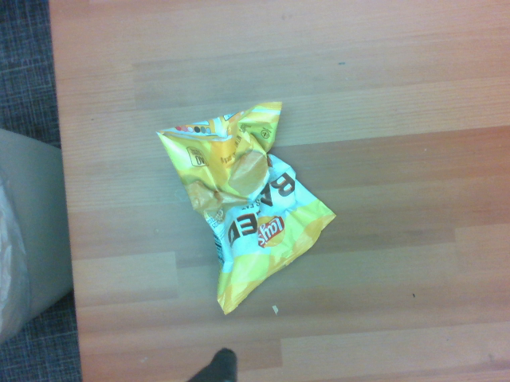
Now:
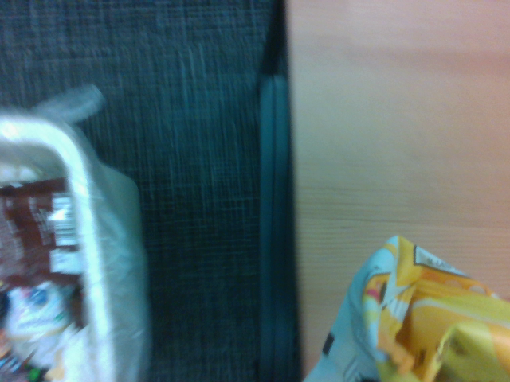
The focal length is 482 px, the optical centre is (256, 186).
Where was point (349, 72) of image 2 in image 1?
[83, 30]
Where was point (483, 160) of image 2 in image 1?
[179, 77]
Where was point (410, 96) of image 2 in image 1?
[124, 41]
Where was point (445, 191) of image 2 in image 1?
[157, 100]
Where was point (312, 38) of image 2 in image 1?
[56, 12]
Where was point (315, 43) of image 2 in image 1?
[59, 15]
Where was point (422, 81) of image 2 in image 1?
[131, 30]
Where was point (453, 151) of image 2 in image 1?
[158, 73]
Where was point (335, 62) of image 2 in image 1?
[73, 25]
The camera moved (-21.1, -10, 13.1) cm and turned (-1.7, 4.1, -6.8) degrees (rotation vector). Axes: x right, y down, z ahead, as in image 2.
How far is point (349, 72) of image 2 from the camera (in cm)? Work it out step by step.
In image 1: (83, 30)
Lens distortion: small
Without the rotation = (83, 30) rotated by (1.7, -4.1, 6.8) degrees = (63, -13)
Disparity in x = 63 - 349 = -286 px
Pixels from centre = 63 - 256 = -193 px
Depth = (focal length * move right - pixels from centre * move ahead) / disparity = (482 * (-21.1) - (-193) * 13.1) / (-286) = (-10170.2 - (-2528.3)) / (-286) = -7641.9 / (-286) = 26.7 cm
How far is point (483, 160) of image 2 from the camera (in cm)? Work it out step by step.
In image 1: (179, 77)
Lens distortion: small
Without the rotation = (179, 77) rotated by (1.7, -4.1, 6.8) degrees = (157, 50)
Disparity in x = 157 - 483 = -326 px
Pixels from centre = 157 - 256 = -99 px
Depth = (focal length * move right - pixels from centre * move ahead) / disparity = (482 * (-21.1) - (-99) * 13.1) / (-326) = (-10170.2 - (-1296.9)) / (-326) = -8873.3 / (-326) = 27.2 cm
